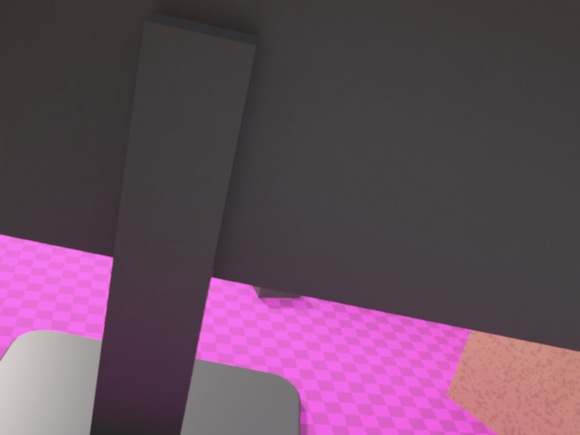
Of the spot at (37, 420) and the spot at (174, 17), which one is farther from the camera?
the spot at (37, 420)
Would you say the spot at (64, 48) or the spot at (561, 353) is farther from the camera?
Farther: the spot at (561, 353)
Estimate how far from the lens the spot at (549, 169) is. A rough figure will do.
That's 40 centimeters.
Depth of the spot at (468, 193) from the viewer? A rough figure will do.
Roughly 41 centimeters from the viewpoint.
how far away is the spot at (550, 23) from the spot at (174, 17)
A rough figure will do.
Roughly 19 centimeters.
